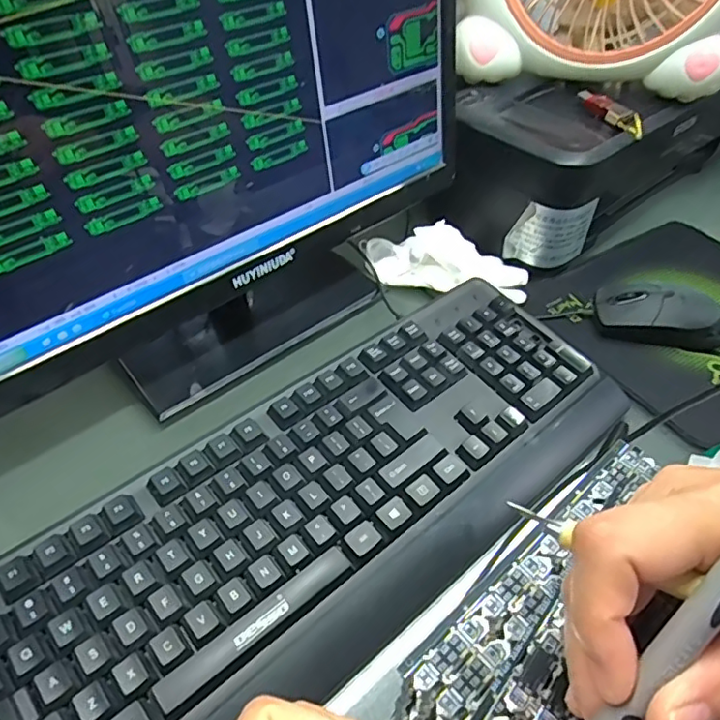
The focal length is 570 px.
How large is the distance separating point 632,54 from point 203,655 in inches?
22.95

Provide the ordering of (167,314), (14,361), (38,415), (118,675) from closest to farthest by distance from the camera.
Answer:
(118,675), (14,361), (38,415), (167,314)

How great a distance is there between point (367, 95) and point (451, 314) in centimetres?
18.0

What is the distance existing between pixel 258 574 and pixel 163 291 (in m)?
0.198

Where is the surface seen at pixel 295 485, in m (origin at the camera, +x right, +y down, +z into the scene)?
(-0.039, 0.075, 0.345)

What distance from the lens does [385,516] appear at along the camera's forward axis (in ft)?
1.111

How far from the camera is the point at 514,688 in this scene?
205 mm

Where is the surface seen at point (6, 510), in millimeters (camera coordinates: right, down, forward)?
(-247, 105, 401)

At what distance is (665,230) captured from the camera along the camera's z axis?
615mm

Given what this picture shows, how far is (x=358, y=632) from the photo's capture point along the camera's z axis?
0.310m

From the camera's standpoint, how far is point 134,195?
1.147 feet

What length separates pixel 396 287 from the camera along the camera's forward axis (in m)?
0.536

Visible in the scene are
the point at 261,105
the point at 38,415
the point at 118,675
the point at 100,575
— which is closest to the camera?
the point at 118,675

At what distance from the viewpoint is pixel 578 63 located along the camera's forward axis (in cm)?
52.8

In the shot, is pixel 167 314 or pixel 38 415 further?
pixel 167 314

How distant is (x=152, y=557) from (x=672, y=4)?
596mm

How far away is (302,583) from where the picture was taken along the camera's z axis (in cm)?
30.9

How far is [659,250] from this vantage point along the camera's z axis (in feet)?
1.961

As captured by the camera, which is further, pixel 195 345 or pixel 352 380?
pixel 195 345

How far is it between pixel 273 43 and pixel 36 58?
0.143 meters

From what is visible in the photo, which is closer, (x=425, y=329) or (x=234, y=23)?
(x=234, y=23)

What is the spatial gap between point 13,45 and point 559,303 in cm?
44.1

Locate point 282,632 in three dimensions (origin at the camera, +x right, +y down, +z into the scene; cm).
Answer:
(-4.0, 14.1, 29.8)
